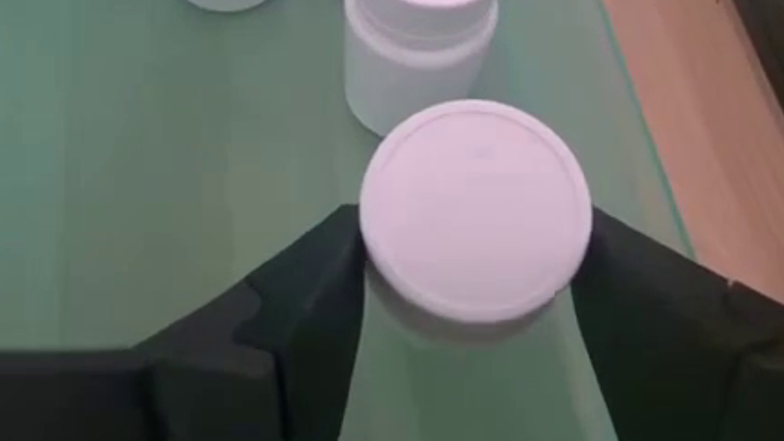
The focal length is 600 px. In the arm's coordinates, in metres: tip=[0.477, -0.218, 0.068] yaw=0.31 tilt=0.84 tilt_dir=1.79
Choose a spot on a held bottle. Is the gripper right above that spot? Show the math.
Held bottle: at (474, 210)
Where the gripper would land: (462, 250)
Gap right in the image: about -0.001 m
Gap up in the image: about 0.000 m
Image right, in the arm's axes = (cos(yaw), sin(yaw)) = (cos(0.31), sin(0.31)) = (0.952, 0.305)
Image up, in the arm's axes = (-sin(yaw), cos(yaw)) = (-0.305, 0.952)
Move = gap right * image right + gap up * image up = -0.001 * (0.952, 0.305) + 0.000 * (-0.305, 0.952) = (-0.001, 0.000) m
Target = tip + move = (0.477, -0.218) + (-0.001, 0.000) = (0.476, -0.218) m
Length of the move = sqrt((-0.001)^2 + 0.000^2) = 0.001 m
Lined up (within 0.02 m)? 0.001 < 0.02, so yes
